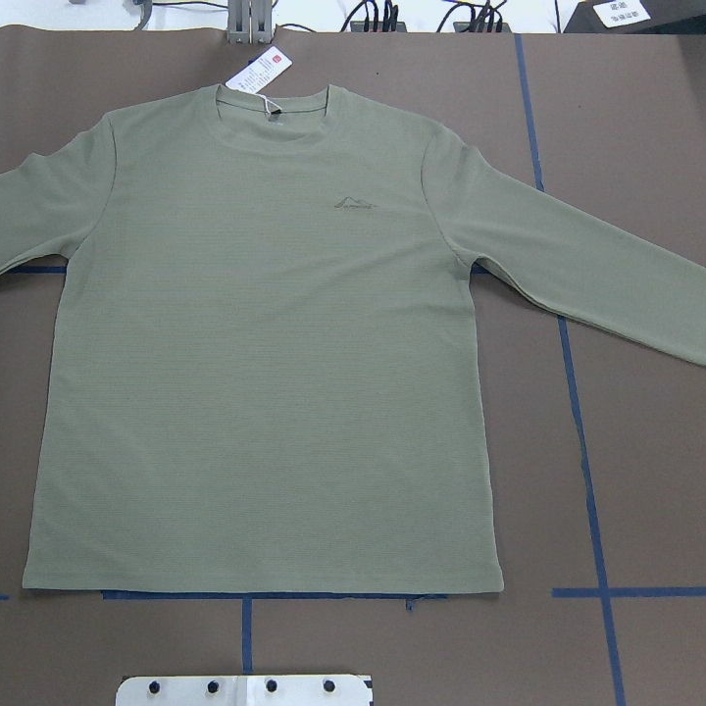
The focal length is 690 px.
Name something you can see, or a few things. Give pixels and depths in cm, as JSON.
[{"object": "olive green long-sleeve shirt", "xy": [265, 368], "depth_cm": 85.2}, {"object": "black labelled box", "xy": [603, 17], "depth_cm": 111.0}, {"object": "white paper hang tag", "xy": [262, 70], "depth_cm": 101.2}, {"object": "aluminium frame post", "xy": [249, 21], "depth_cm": 98.7}]
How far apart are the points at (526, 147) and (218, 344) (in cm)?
52.7
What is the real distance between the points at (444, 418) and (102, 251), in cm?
48.6
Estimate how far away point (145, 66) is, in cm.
102.3
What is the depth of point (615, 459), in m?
0.819
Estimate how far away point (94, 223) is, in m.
0.912
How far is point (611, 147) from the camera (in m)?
0.975
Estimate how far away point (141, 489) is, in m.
0.794
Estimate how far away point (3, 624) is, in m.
0.741
